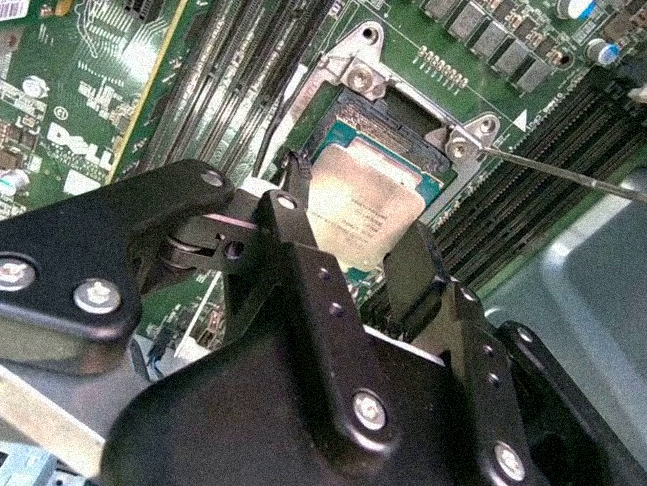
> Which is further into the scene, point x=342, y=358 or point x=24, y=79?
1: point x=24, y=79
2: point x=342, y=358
1
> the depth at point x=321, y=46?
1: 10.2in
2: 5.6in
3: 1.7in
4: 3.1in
2
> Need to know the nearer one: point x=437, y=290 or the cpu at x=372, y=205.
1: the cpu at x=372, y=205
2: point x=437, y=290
2
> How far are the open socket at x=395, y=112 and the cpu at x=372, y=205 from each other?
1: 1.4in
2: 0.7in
1
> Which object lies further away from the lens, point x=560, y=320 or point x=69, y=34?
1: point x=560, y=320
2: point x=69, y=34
1
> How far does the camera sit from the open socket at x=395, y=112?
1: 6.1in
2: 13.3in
1
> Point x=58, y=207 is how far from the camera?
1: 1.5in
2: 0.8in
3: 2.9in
3
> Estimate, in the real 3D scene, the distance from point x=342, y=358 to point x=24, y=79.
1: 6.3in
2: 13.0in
1
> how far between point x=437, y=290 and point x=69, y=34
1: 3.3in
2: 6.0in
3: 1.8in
2
